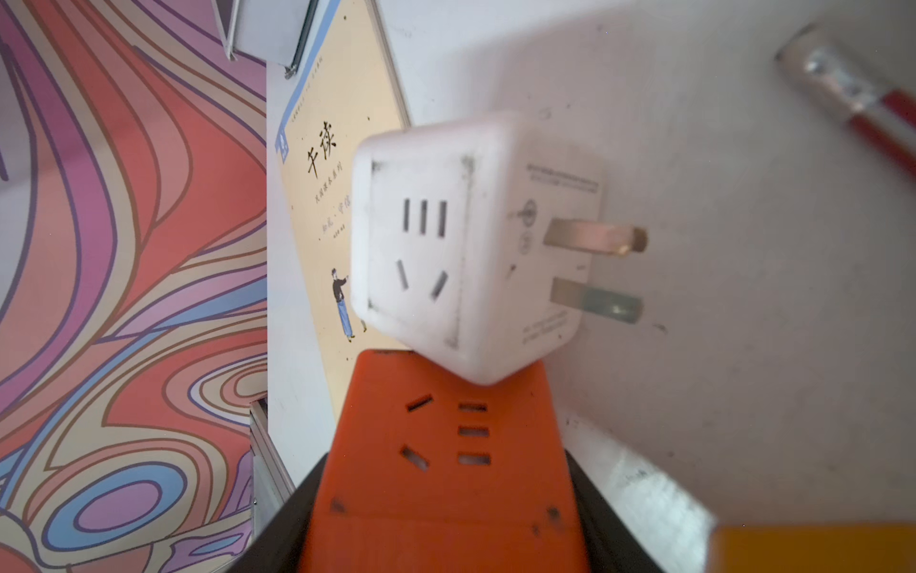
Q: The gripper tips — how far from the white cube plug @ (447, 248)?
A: 62 mm
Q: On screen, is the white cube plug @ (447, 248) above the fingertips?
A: yes
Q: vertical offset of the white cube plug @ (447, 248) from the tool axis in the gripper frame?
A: 61 mm up
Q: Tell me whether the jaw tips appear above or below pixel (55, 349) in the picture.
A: below
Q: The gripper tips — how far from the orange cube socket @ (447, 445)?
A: 28 mm
